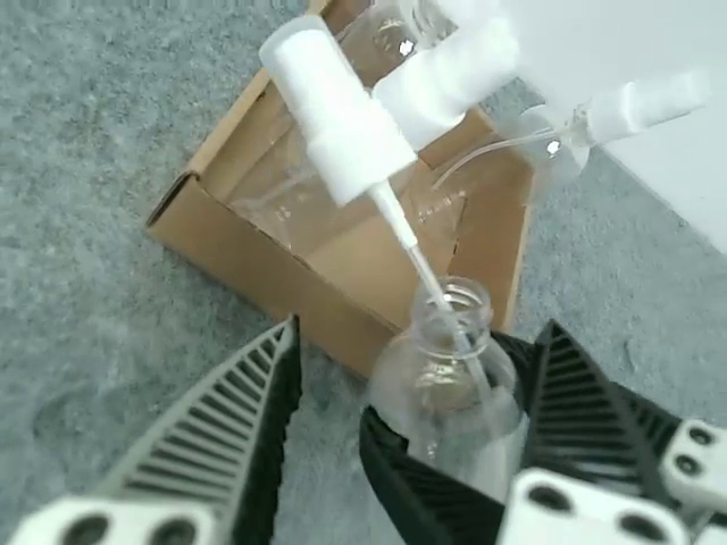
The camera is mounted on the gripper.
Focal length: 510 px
If I'm looking through this camera, how far away is the spot at pixel x=39, y=302? A rough figure will do.
Answer:
approximately 177mm
If I'm looking through this camera, how far away is the spot at pixel x=270, y=304? A rough figure will do.
Answer:
approximately 220mm
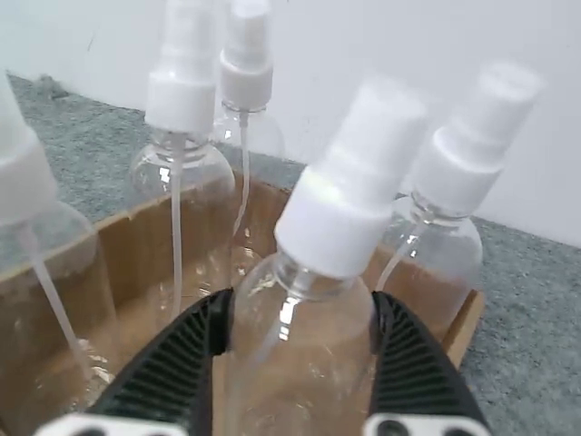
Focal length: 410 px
If I'm looking through this camera, how far away is the spot at pixel x=505, y=284? A rough figure will do.
Answer:
approximately 262mm
If I'm looking through this camera, how far away is the spot at pixel x=396, y=394? A rough figure will do.
Answer:
approximately 82mm
